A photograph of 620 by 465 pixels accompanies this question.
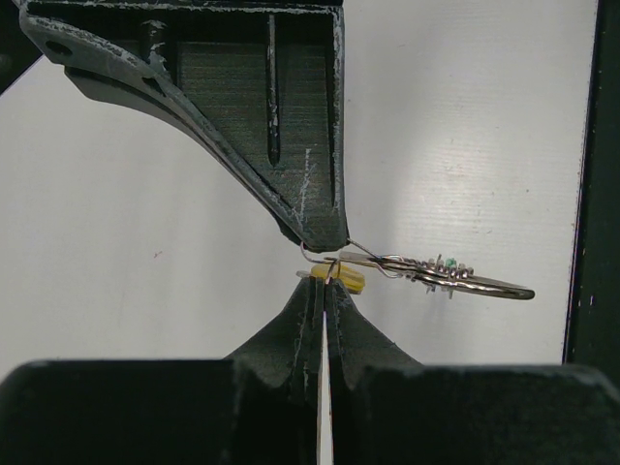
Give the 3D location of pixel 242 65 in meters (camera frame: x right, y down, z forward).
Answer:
(-0.024, -0.059, 0.150)

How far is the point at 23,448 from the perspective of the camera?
1.21 inches

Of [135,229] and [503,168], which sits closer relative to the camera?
[503,168]

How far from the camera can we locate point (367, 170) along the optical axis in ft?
1.340

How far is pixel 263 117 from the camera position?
149mm

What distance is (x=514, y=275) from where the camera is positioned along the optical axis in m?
0.362

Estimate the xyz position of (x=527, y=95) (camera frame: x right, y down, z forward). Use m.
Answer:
(0.197, -0.124, 0.370)

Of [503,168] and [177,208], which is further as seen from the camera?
[177,208]

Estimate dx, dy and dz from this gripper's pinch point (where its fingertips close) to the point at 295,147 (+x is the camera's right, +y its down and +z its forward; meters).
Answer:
(-0.011, -0.050, 0.000)

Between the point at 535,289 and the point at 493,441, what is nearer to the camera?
the point at 493,441

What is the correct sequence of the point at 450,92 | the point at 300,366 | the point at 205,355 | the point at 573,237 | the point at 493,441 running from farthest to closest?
the point at 205,355 → the point at 450,92 → the point at 573,237 → the point at 300,366 → the point at 493,441

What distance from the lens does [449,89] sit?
1.283 ft

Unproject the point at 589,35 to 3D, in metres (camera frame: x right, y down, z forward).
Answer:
(0.248, -0.175, 0.358)

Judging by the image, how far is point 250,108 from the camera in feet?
0.490

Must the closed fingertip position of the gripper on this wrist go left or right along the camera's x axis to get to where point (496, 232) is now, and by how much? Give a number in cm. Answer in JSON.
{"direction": "right", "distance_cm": 16.2}

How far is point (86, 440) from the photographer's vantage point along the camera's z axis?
31 millimetres

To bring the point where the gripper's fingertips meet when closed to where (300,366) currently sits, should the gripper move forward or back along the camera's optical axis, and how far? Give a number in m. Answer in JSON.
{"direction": "back", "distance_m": 0.074}

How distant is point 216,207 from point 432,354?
26.3 cm

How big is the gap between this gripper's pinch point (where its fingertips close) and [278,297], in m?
0.283

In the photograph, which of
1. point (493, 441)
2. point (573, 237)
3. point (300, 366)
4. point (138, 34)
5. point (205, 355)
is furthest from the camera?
point (205, 355)

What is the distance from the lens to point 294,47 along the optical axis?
150mm

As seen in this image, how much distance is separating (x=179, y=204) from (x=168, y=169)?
4.4 cm

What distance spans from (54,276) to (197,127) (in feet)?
1.506

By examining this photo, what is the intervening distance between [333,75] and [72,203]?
468 mm

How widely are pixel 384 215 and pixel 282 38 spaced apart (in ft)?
0.889

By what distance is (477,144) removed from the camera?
38.0cm

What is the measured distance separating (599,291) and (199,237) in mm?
384
